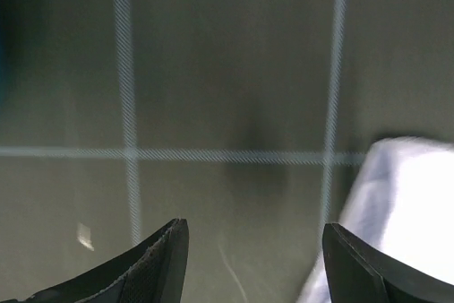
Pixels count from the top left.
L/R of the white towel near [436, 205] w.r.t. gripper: right
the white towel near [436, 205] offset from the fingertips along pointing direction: 2.9 centimeters
